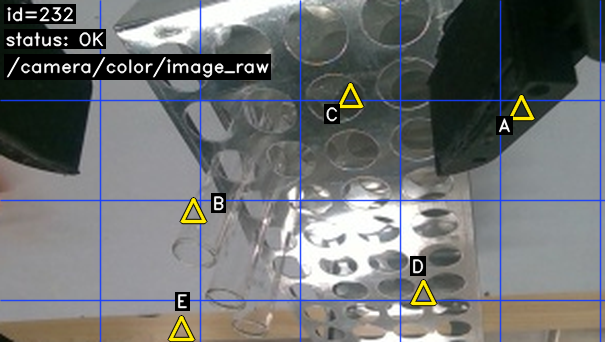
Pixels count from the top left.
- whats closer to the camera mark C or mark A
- mark A
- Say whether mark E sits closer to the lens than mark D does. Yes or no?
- no
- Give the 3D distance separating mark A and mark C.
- 0.08 m
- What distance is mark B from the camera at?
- 0.16 m
